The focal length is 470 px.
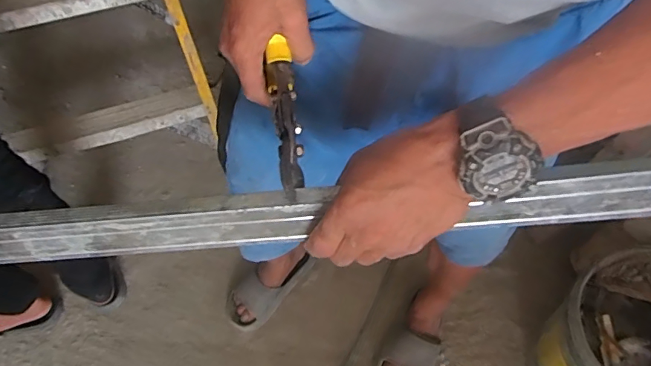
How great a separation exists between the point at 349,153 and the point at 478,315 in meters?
0.769

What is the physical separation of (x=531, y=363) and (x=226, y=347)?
28.20 inches

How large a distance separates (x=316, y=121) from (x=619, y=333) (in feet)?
2.302

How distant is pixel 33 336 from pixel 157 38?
119.0 cm

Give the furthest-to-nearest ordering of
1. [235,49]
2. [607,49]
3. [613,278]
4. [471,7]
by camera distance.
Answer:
[613,278], [235,49], [471,7], [607,49]

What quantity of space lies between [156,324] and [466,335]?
0.773m

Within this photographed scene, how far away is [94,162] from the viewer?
4.701ft

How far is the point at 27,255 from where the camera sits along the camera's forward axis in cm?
41.5

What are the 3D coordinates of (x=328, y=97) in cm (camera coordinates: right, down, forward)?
(0.2, -9.4, 53.7)

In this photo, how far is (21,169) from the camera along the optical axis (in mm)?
857

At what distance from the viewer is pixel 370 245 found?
1.183 feet

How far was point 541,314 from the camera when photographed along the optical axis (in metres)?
1.172

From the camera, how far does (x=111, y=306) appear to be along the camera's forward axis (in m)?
1.168

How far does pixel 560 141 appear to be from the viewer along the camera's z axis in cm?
31.3

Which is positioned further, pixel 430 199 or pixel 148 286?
pixel 148 286

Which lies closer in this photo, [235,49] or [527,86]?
[527,86]

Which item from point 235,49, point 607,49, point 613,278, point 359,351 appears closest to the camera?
point 607,49

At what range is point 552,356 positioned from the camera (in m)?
0.976

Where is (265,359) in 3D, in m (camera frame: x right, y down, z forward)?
(-0.146, 0.427, 1.107)

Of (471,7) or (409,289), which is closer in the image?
(471,7)

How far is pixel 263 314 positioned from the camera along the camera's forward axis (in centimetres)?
112.7

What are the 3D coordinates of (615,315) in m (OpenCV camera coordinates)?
(0.526, 0.245, 0.872)

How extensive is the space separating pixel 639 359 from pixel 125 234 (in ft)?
2.856
